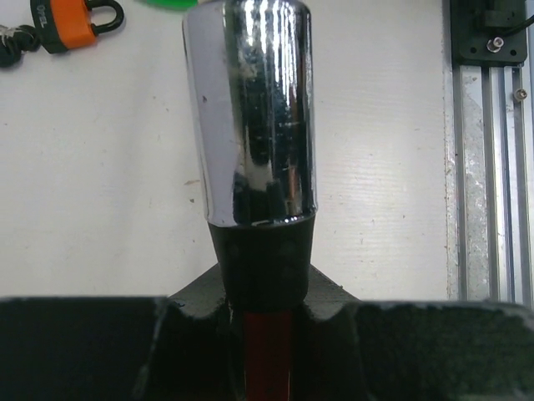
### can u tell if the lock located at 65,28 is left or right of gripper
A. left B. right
A

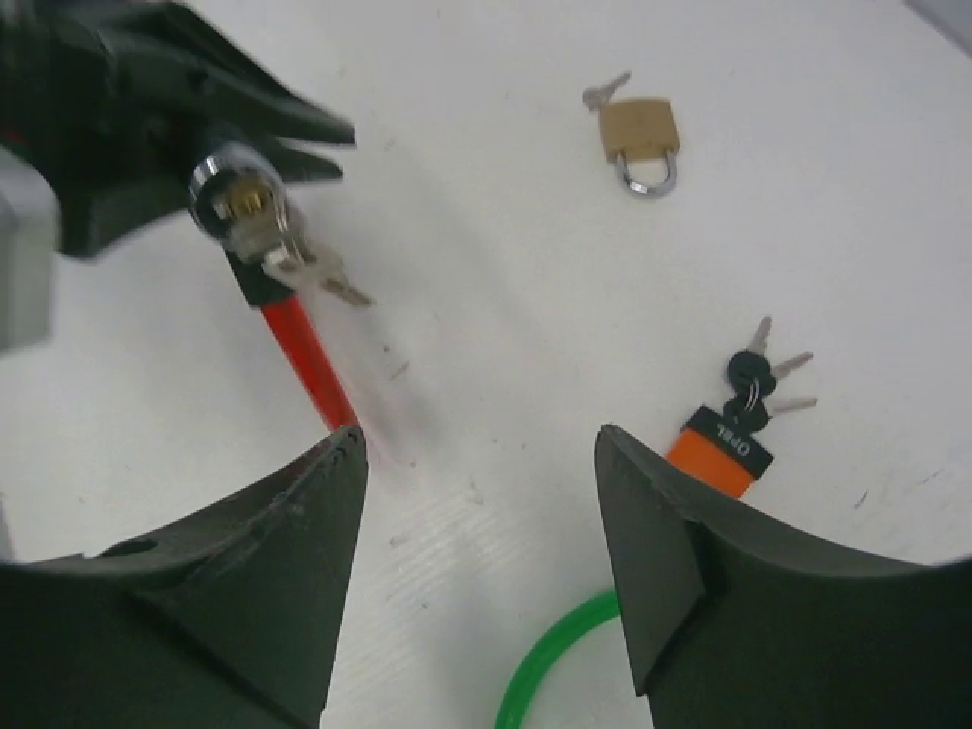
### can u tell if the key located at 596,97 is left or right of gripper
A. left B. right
B

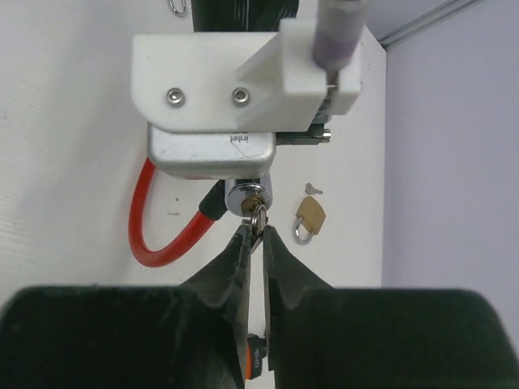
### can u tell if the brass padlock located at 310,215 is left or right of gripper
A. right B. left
A

